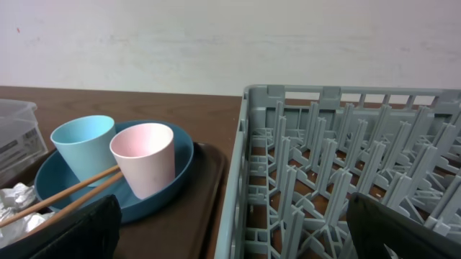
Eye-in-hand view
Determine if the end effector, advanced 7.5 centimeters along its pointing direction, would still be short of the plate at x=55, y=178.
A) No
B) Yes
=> B
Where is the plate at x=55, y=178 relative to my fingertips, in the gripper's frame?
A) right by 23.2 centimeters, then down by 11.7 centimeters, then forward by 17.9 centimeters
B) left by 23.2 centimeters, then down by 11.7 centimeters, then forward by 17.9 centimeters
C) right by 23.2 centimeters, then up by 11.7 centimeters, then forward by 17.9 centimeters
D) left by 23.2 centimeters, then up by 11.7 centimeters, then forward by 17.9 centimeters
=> B
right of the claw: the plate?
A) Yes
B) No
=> B
